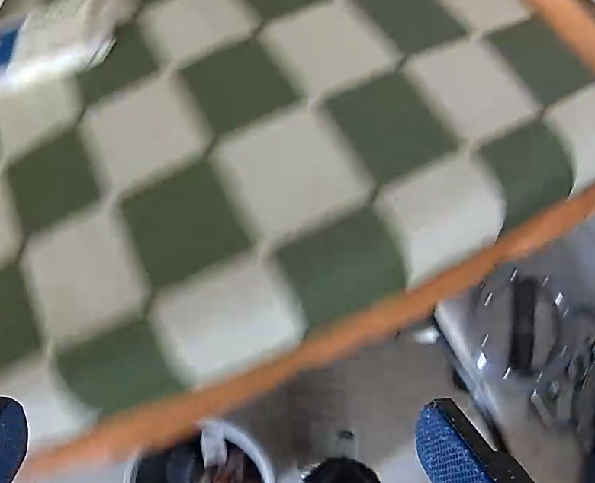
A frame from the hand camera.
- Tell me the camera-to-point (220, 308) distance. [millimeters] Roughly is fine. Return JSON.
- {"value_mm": 266}
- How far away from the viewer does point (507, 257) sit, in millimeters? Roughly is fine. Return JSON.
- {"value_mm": 335}
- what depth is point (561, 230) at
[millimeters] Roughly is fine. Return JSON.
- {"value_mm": 340}
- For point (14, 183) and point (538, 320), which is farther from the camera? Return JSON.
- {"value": "point (538, 320)"}
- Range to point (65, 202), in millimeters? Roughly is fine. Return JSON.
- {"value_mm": 291}
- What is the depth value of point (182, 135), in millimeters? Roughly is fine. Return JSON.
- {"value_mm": 303}
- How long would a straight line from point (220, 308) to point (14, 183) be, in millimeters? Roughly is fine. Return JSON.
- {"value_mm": 186}
